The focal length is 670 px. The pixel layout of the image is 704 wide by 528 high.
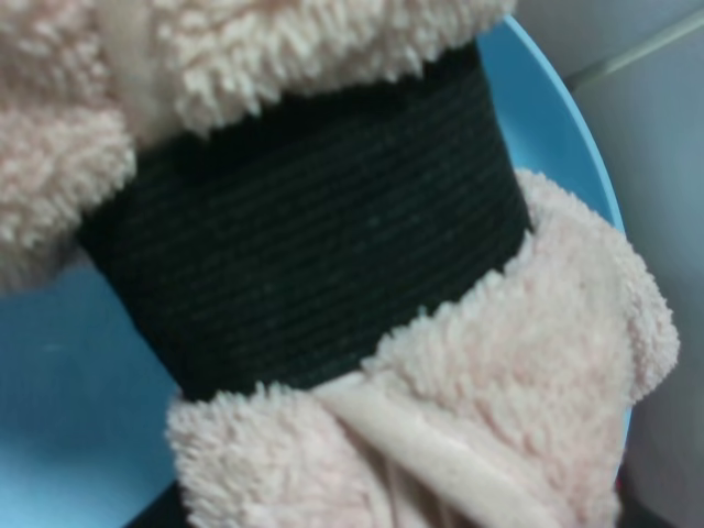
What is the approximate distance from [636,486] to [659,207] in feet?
0.35

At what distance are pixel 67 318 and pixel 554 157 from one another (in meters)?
0.16

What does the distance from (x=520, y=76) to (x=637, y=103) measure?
0.139 feet

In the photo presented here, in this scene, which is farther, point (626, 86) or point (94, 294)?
point (626, 86)

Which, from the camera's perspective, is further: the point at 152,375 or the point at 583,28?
the point at 583,28

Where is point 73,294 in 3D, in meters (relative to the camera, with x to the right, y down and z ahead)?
(-0.073, 0.008, 0.176)

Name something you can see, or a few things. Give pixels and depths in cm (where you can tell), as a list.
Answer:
- plate [66,386]: 17.3 cm
- towel [528,363]

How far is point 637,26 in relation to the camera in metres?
0.23

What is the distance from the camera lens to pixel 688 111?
219 millimetres

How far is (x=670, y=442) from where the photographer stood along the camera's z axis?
0.846 ft

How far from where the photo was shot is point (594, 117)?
248 mm

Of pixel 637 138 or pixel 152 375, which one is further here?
pixel 637 138

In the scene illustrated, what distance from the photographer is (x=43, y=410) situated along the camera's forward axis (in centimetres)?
17.0

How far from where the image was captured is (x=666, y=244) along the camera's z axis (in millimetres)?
238

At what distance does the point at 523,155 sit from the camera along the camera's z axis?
23.8cm

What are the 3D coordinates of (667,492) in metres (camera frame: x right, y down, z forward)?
(0.120, 0.087, 0.259)

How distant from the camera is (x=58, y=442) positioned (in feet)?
0.56
